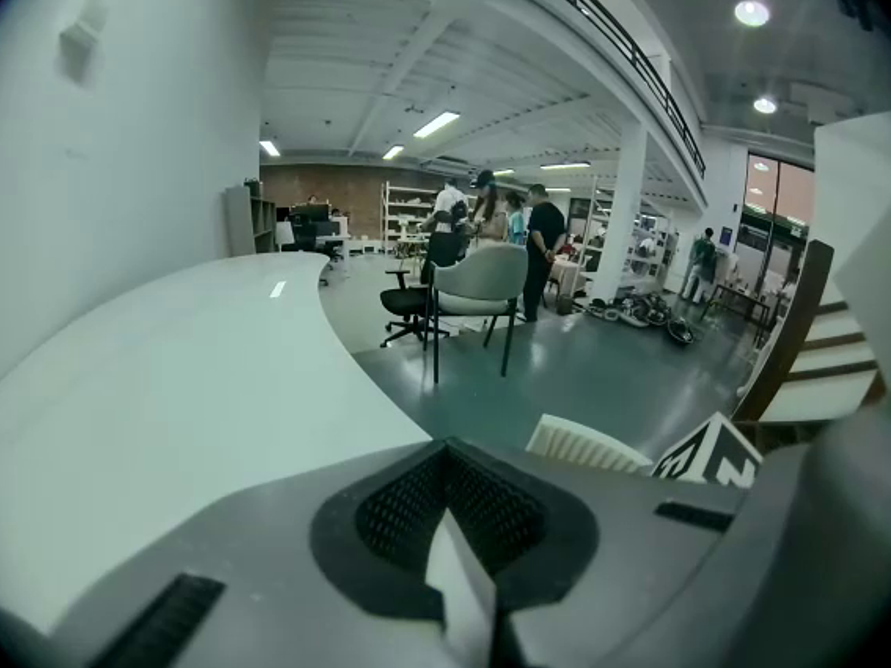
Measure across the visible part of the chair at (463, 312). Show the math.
Actual size ≈ 48.9 cm
Edge pixels: (432, 312), (516, 312)
Apparent size = 516 − 432 = 84 px
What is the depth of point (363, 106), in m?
2.764
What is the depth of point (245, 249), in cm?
103.9
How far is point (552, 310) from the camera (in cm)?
336.7
